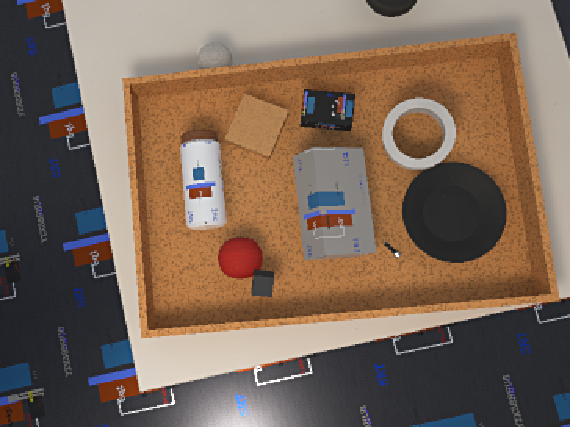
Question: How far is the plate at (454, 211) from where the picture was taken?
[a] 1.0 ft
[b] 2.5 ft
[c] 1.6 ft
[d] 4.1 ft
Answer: d

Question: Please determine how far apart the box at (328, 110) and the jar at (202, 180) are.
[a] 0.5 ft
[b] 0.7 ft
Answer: b

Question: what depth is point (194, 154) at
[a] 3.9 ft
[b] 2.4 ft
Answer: a

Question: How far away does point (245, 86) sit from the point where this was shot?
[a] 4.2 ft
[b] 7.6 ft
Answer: a

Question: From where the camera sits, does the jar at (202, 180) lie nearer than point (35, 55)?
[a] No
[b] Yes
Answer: b

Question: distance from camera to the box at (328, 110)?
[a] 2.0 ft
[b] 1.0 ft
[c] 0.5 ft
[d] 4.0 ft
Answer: d

